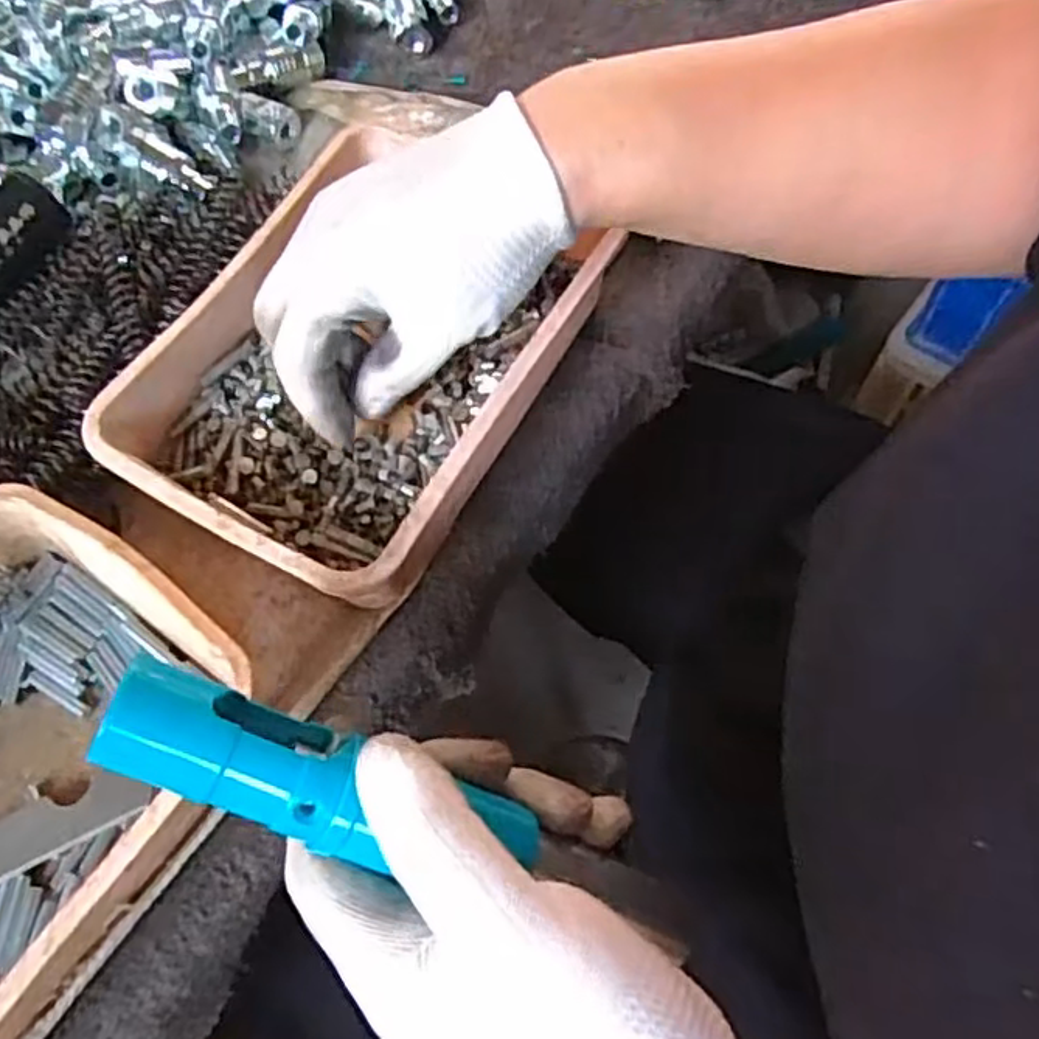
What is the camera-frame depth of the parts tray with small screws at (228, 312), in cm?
35.5
